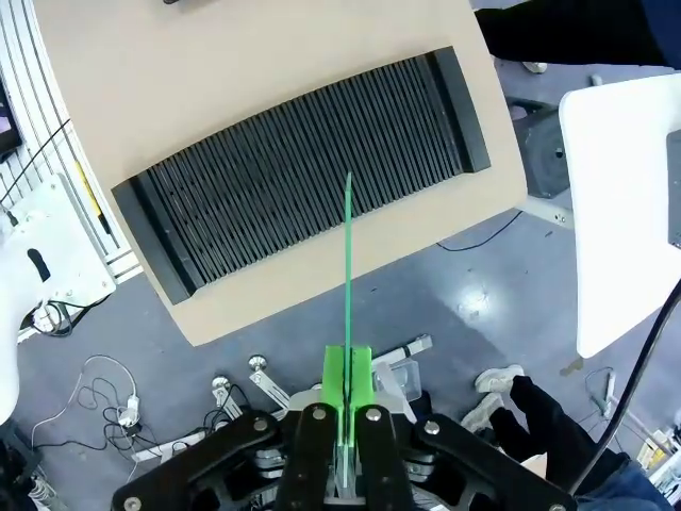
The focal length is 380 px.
[request] Does the width of the slotted rack exceed 40 cm?
[reply] Nope
